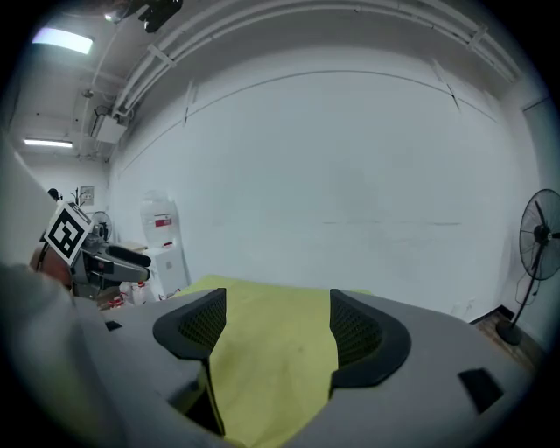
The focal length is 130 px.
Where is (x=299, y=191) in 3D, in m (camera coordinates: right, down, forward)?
(0.113, -0.184, 0.744)

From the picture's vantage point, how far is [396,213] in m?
0.604

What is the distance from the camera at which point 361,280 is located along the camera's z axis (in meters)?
0.681

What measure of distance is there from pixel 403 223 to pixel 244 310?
0.922 meters

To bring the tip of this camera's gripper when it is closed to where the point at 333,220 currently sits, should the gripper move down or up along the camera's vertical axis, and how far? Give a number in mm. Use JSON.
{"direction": "up", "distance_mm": 70}

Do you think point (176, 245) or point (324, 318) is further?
point (176, 245)

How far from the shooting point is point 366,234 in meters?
0.663

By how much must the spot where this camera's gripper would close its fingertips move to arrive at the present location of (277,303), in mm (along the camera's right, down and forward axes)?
(-2, 275, 388)

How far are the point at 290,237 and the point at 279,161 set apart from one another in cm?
46.5

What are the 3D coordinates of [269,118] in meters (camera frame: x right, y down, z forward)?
(-0.073, -0.695, 0.744)

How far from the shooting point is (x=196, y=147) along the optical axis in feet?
3.000

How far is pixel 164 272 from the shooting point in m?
0.860

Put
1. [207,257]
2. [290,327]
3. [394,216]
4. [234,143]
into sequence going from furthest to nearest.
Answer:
1. [207,257]
2. [234,143]
3. [394,216]
4. [290,327]

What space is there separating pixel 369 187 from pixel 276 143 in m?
0.607

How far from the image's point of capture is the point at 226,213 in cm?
88.6

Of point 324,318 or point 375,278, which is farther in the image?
point 375,278

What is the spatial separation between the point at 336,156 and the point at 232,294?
2.949 ft

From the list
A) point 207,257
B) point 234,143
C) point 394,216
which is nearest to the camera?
point 394,216

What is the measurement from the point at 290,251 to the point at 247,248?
11.47 inches

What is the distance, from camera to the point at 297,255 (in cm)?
77.8

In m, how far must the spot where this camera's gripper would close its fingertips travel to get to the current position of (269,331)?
0.385

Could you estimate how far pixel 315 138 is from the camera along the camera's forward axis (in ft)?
2.258

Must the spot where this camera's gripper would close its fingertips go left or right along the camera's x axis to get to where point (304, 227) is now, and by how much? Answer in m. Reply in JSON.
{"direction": "right", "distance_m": 0.150}

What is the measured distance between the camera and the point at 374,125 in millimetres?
583

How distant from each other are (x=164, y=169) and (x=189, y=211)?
633 millimetres

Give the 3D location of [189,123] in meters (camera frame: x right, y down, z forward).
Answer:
(-0.849, -0.931, 0.921)

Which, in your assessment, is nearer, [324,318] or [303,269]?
[324,318]
